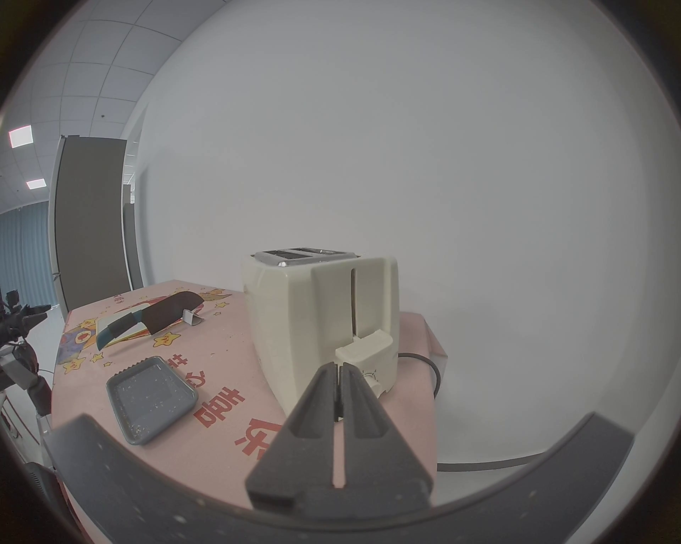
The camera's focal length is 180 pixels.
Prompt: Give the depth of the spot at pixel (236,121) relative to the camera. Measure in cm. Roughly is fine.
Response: 48 cm

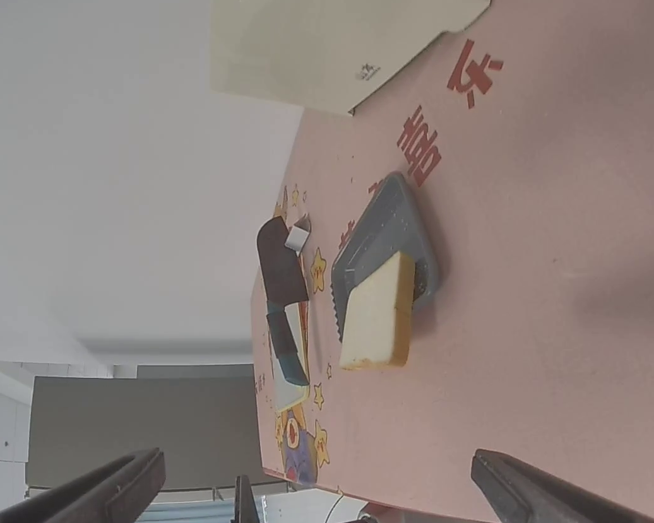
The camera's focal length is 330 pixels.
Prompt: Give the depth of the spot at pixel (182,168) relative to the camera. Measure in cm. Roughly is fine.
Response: 64 cm

